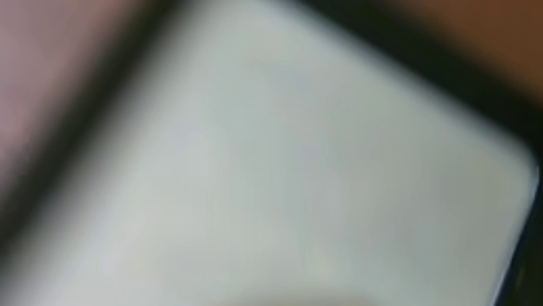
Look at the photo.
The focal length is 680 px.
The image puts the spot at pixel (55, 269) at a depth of 25 cm.
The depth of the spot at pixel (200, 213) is 26 cm.
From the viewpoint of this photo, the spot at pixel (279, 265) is 26 cm away.
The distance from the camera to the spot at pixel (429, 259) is 27 cm.
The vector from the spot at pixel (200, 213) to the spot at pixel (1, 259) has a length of 6 cm.
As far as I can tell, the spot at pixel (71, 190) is 25 cm from the camera.
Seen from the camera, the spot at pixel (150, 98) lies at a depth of 26 cm.
